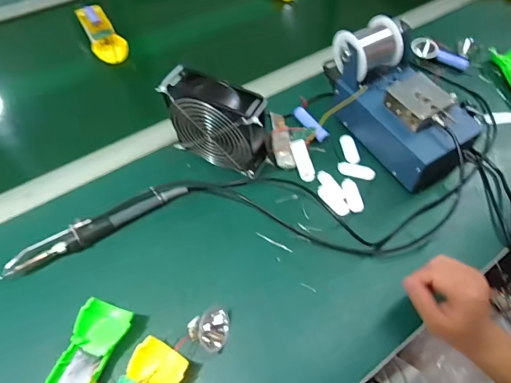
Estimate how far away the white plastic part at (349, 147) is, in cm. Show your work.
Edge pixels: (344, 134), (354, 164)
Actual span ~ 4.6 cm
Span in pixels = sqrt((354 - 344)**2 + (164 - 134)**2) = 32 px
Focal length ~ 370 px
Distance from the camera = focal length * actual span / span in pixels = 370 * 4.6 / 32 = 53.2 cm
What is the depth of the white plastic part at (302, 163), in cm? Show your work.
Edge pixels: (296, 139), (310, 182)
Actual span ~ 6.4 cm
Span in pixels = sqrt((310 - 296)**2 + (182 - 139)**2) = 45 px
Distance from the camera = focal length * actual span / span in pixels = 370 * 6.4 / 45 = 52.6 cm
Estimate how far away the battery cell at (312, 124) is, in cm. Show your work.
Edge pixels: (295, 108), (325, 139)
Actual span ~ 6.5 cm
Span in pixels = sqrt((325 - 295)**2 + (139 - 108)**2) = 43 px
Distance from the camera = focal length * actual span / span in pixels = 370 * 6.5 / 43 = 55.9 cm
